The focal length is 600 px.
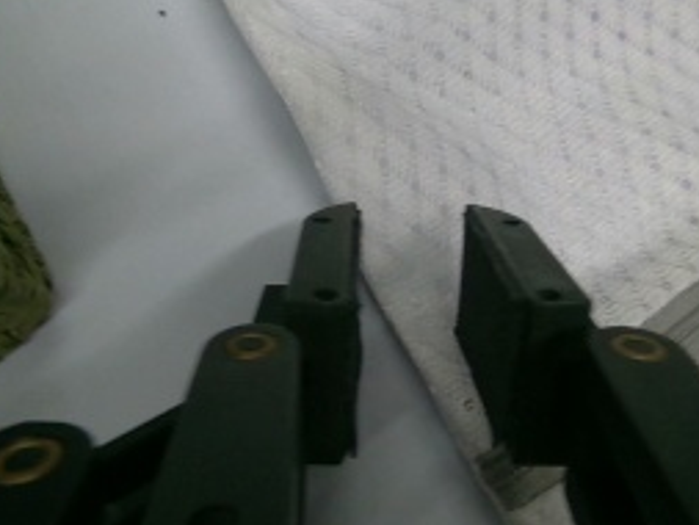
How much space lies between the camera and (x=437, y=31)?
0.404ft

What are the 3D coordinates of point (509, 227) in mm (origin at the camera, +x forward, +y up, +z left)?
(89, 5, -24)

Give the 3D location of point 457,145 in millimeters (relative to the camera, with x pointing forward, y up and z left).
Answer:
(118, 23, -22)

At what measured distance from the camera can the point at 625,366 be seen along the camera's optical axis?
0.064 meters

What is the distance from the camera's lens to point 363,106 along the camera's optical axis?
0.120 meters

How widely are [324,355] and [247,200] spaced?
50mm

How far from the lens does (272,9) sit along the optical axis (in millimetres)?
123

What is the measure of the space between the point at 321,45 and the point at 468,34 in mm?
30

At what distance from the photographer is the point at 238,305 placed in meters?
0.109

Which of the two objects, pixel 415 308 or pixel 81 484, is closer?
pixel 81 484

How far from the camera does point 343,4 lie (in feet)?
0.408

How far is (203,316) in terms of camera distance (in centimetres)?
10.9

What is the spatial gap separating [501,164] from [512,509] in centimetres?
6.2

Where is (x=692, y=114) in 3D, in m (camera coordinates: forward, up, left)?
(0.126, 0.032, -0.074)

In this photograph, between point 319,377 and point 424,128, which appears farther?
point 424,128

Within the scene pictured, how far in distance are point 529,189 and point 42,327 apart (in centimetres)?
9.0

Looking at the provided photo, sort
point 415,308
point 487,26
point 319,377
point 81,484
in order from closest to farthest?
point 81,484 < point 319,377 < point 415,308 < point 487,26

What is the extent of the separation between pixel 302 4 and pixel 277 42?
0.44 inches

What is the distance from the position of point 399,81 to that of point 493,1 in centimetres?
2.8

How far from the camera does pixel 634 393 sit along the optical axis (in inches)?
2.34

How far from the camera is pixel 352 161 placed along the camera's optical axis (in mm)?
115

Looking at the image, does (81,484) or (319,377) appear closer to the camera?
(81,484)

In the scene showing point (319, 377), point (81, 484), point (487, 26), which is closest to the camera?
point (81, 484)
